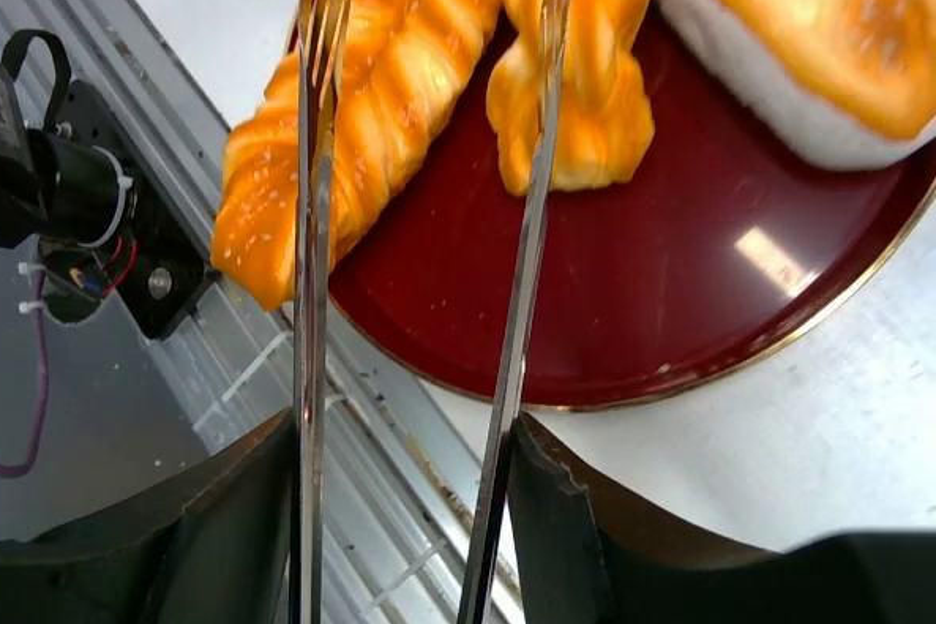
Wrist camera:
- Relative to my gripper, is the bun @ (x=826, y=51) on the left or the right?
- The answer is right.
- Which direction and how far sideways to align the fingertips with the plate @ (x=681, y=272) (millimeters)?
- About 113 millimeters to the right, I think.
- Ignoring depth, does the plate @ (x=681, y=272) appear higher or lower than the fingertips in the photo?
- The plate @ (x=681, y=272) is higher in the photo.
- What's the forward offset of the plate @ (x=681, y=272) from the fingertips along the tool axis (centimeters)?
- About 11.5 centimeters, forward only.
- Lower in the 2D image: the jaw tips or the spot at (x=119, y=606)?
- In the 2D image, the spot at (x=119, y=606) appears lower than the jaw tips.
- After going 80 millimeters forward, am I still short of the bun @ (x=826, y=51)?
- Yes.
